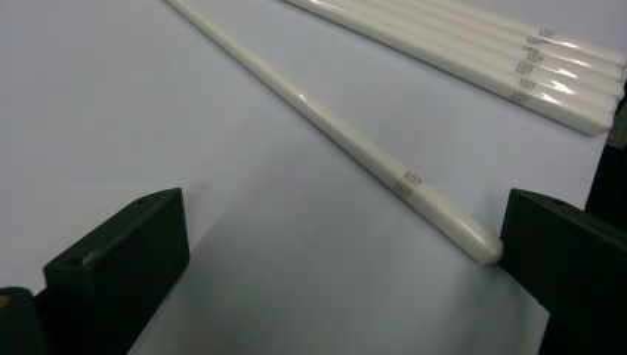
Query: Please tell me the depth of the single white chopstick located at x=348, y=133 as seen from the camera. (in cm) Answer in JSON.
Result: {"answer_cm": 11.3}
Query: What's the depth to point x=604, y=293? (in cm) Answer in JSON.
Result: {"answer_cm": 6.0}
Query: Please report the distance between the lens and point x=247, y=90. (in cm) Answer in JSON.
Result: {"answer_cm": 12.5}
